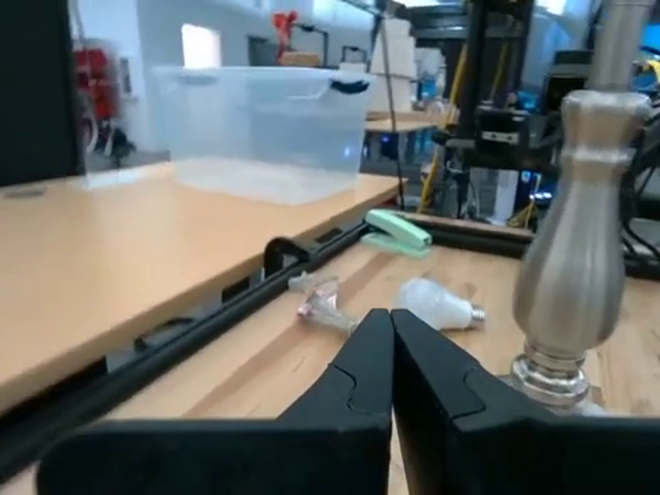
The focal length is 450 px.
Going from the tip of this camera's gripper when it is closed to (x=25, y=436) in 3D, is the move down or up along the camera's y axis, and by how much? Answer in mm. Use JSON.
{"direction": "down", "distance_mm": 103}

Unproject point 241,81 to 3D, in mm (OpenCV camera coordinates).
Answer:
(-165, -311, 847)

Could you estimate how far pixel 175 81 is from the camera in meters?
0.936

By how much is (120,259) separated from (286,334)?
0.880ft

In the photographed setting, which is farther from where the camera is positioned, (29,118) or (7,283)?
(29,118)

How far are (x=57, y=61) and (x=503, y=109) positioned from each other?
3.152 feet

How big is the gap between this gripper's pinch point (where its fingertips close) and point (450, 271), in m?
0.516

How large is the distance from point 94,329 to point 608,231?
0.410m

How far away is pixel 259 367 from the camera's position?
38.5 cm

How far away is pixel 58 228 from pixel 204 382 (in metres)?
0.460

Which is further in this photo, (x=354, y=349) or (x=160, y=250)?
(x=160, y=250)

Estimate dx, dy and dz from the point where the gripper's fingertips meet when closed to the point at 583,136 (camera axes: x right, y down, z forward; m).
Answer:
(0.115, -0.077, 0.114)

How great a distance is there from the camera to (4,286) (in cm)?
49.0

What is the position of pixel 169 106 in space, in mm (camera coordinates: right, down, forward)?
(-341, -301, 972)

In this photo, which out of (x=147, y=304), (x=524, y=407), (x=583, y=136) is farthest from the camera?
(x=147, y=304)

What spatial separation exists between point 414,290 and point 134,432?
441 mm

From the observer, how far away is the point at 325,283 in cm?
53.7

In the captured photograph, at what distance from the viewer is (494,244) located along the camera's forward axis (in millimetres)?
675

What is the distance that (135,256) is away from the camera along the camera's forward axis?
0.584 metres

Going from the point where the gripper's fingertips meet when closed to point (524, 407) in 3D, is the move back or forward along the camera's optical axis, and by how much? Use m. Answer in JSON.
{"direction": "back", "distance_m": 0.050}

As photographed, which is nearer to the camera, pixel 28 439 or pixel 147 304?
pixel 28 439

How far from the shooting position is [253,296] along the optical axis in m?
0.497

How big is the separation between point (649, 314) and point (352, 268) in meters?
0.363

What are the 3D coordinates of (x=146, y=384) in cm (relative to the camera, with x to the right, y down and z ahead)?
(-14.8, 11.1, 36.6)

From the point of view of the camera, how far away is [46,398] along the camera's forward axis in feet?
1.152

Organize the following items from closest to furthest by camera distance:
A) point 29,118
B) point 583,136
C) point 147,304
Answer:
point 583,136 → point 147,304 → point 29,118

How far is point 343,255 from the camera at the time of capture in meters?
0.655
